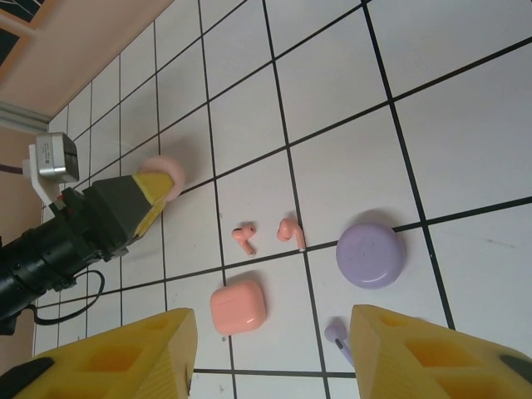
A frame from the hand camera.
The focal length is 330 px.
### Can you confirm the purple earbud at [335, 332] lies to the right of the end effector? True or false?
true

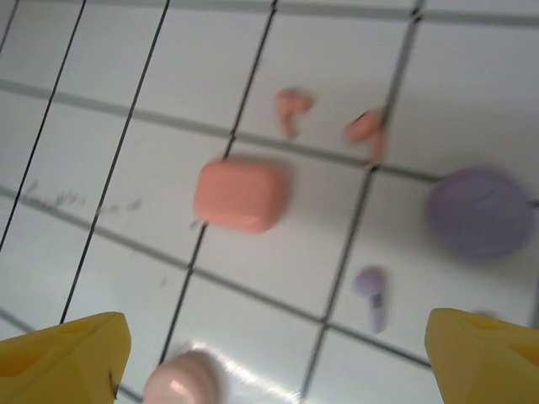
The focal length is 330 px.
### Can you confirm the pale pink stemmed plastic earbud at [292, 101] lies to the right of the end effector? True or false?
true

